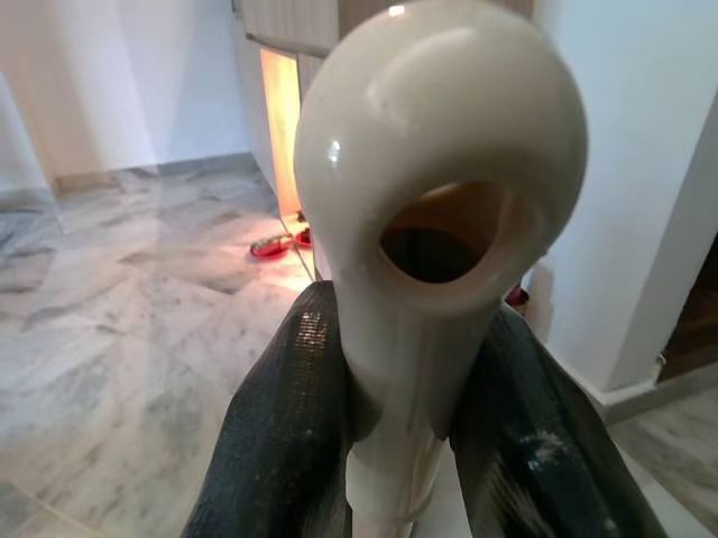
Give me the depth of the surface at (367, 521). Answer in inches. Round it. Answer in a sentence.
The surface at (367, 521) is at a depth of 4 in.
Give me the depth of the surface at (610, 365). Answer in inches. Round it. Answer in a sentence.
The surface at (610, 365) is at a depth of 37 in.
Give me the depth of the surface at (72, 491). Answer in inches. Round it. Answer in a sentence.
The surface at (72, 491) is at a depth of 36 in.
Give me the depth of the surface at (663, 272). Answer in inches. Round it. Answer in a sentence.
The surface at (663, 272) is at a depth of 33 in.
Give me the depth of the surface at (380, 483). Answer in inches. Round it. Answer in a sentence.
The surface at (380, 483) is at a depth of 4 in.
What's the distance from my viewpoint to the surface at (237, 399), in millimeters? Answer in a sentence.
In this image, the depth of the surface at (237, 399) is roughly 65 mm.
